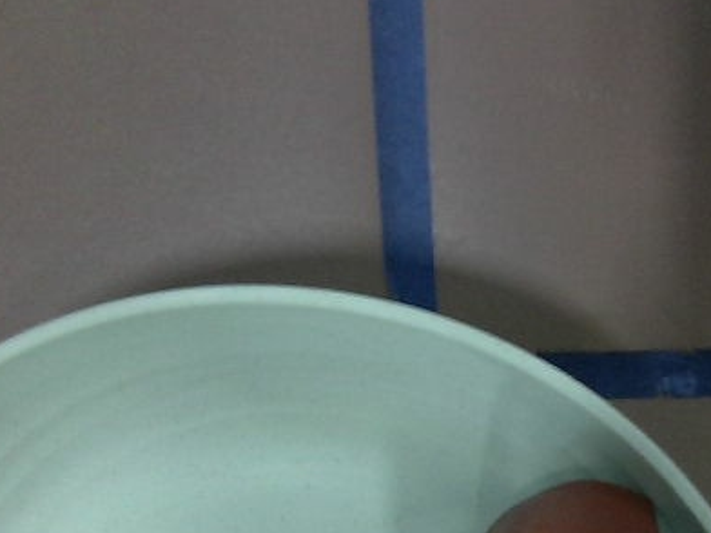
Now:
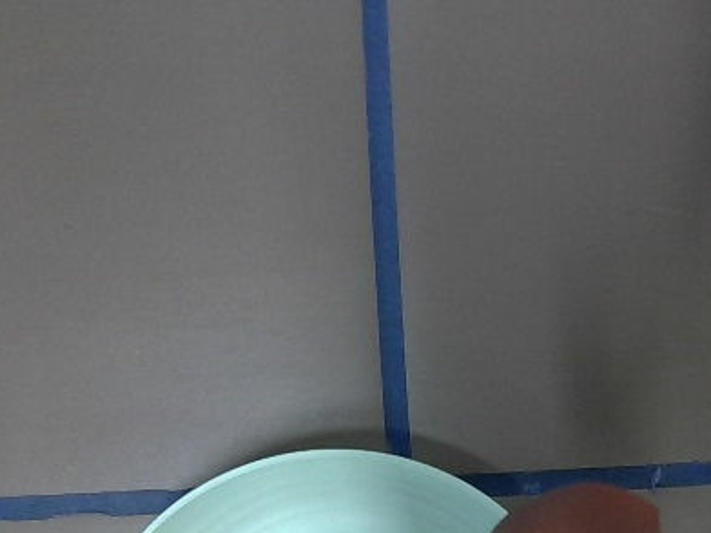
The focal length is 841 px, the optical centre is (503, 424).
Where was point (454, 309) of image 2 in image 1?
out of view
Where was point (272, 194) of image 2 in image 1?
out of view
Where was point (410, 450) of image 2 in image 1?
[437, 300]
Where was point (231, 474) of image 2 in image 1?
[35, 337]
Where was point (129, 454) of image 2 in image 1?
out of view
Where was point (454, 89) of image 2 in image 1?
out of view
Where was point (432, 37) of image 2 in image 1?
out of view
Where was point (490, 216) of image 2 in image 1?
out of view
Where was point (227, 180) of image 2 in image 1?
out of view
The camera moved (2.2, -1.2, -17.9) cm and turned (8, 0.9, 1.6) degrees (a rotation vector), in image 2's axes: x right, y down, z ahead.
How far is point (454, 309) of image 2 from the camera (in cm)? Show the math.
Match in image 1: out of view, so can't triangulate
Depth ≈ 34.5 cm
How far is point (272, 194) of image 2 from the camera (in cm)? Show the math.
Match in image 1: out of view, so can't triangulate
Depth ≈ 33.7 cm
